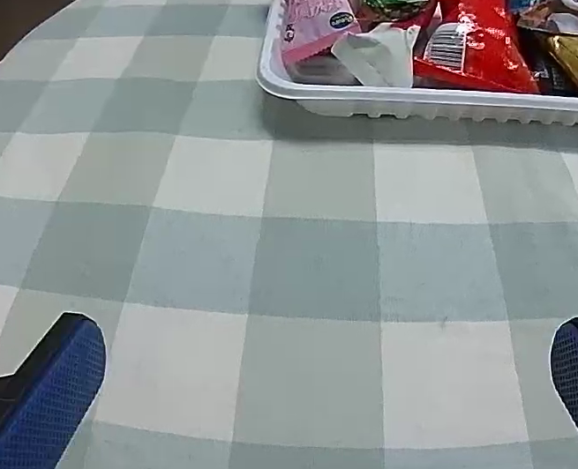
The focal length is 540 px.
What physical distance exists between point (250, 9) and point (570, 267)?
302 mm

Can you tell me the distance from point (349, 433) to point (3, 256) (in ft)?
0.599

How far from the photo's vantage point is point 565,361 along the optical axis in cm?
10.5

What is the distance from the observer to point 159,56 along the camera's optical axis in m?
0.355

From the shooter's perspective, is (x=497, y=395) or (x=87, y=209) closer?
(x=497, y=395)

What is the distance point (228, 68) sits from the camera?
343 mm

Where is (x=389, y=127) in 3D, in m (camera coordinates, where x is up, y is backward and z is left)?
(0.060, -0.300, -0.057)

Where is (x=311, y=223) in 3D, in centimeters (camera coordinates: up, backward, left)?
(0.5, -25.6, -1.1)

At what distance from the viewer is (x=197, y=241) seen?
0.825ft

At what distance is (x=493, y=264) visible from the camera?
0.235m

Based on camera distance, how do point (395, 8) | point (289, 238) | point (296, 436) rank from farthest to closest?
1. point (395, 8)
2. point (289, 238)
3. point (296, 436)

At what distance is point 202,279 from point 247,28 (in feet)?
0.719

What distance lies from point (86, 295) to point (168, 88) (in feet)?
0.512

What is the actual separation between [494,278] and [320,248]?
80 millimetres

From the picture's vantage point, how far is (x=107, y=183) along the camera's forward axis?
278 mm

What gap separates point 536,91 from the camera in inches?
11.40

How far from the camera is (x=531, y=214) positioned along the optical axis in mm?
253

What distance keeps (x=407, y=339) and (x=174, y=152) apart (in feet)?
0.526

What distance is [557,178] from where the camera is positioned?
268 millimetres

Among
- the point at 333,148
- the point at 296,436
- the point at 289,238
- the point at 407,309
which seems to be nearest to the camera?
the point at 296,436

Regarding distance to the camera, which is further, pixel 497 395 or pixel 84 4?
pixel 84 4

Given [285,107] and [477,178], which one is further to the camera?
[285,107]

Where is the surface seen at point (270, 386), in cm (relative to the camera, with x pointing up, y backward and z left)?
(-5.8, -20.4, 0.8)
